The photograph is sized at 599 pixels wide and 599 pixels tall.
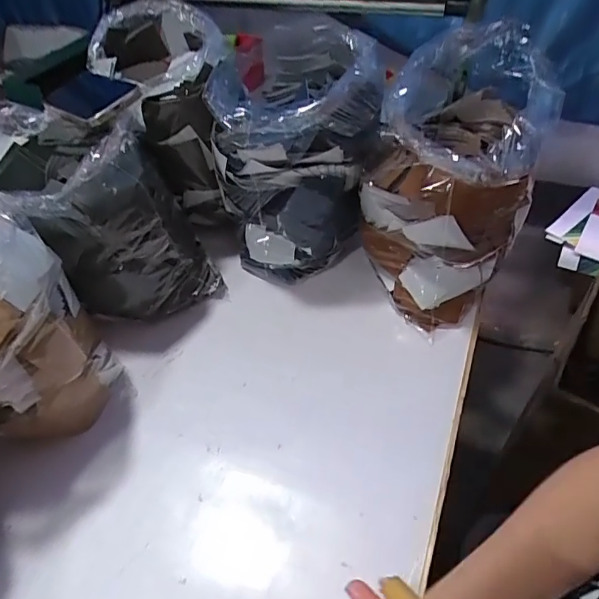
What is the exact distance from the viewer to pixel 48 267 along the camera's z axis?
0.440 metres

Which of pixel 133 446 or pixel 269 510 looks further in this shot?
pixel 133 446

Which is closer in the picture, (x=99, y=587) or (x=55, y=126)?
(x=99, y=587)

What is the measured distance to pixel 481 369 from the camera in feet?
4.331

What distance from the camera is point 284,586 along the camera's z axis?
39.2 centimetres

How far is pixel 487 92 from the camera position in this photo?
539mm

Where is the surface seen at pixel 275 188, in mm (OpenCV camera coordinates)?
(-27, -126, 546)

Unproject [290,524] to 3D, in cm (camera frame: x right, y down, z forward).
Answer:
(-0.8, 20.1, 42.4)

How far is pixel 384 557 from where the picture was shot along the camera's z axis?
39.7 cm

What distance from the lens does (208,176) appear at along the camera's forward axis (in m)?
0.636

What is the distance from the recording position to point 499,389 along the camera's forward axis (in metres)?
1.302

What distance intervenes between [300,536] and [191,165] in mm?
455

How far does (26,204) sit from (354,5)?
863 millimetres

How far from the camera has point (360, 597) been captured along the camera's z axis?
24.5 centimetres

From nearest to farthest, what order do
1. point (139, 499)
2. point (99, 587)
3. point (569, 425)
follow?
1. point (99, 587)
2. point (139, 499)
3. point (569, 425)

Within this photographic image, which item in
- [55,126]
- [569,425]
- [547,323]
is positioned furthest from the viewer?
[547,323]

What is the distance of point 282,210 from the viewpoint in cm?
55.5

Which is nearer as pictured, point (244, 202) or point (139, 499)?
point (139, 499)

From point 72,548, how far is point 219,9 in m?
1.376

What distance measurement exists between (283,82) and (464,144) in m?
0.239

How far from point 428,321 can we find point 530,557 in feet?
0.923

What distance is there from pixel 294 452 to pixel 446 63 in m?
0.444

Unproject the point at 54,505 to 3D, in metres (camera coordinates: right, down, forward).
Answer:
(-0.237, 0.200, 0.459)
